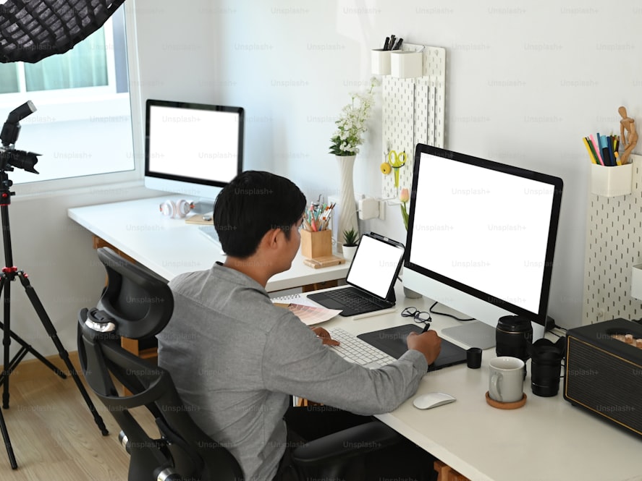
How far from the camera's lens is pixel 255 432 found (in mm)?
1770

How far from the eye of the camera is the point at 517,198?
6.54ft

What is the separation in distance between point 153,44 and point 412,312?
80.5 inches

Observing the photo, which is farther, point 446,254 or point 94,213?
point 94,213

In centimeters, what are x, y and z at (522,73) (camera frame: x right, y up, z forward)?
(55, 46, 226)

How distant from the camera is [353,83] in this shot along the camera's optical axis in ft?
9.72

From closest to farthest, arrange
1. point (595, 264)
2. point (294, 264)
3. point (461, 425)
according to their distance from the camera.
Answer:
1. point (461, 425)
2. point (595, 264)
3. point (294, 264)

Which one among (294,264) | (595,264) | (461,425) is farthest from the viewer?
(294,264)

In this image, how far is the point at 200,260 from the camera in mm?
2907

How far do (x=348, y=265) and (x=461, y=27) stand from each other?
0.89m

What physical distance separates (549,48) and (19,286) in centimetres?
258

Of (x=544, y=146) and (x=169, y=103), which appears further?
(x=169, y=103)

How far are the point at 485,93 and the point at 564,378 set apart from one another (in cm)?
93

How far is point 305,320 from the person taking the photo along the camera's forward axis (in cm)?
235

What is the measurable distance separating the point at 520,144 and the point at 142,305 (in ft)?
3.96

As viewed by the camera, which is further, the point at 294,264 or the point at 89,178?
the point at 89,178

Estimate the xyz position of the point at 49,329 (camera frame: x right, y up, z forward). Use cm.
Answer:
(-104, -34, 318)

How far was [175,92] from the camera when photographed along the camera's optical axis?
12.8 ft

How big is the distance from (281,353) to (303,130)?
177 cm

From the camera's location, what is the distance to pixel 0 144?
3.63m

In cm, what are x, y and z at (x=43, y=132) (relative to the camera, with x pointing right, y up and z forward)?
(-125, 49, 374)

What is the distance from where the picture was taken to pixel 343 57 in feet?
9.82

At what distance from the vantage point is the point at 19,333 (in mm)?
3755
